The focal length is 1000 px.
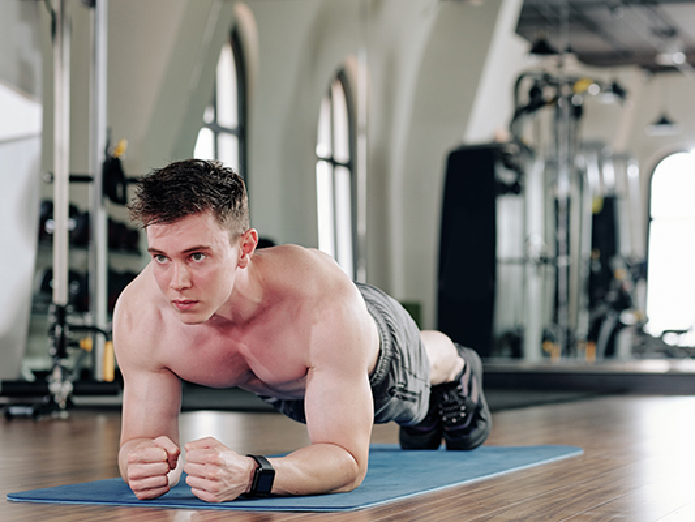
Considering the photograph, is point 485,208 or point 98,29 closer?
point 98,29

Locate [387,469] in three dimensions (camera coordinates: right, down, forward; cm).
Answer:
(10, 53, 256)

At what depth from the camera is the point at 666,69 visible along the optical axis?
22.3 ft

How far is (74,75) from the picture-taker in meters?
4.93

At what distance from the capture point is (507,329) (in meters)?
6.98

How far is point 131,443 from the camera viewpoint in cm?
205

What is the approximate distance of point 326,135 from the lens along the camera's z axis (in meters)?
7.02

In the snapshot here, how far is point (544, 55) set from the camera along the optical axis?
7.08 meters

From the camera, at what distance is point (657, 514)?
189 centimetres

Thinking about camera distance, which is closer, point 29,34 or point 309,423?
point 309,423

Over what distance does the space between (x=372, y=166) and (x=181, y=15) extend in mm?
2388

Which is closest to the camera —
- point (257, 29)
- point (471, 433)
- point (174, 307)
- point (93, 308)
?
point (174, 307)

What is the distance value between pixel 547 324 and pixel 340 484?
506 centimetres

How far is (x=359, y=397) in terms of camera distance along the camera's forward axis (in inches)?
78.8

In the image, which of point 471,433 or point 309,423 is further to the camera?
point 471,433

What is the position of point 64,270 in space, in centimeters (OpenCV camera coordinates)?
(-128, 4, 452)

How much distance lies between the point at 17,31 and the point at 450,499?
373 centimetres

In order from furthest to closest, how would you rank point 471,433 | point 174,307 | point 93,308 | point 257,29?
point 257,29, point 93,308, point 471,433, point 174,307

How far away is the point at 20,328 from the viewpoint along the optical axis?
494 cm

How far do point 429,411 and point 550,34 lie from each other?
4.97 metres

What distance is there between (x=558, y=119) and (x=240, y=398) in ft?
10.1

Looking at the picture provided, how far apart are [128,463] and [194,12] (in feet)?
13.4

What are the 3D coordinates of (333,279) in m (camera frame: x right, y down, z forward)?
(-0.03, 0.04, 2.07)
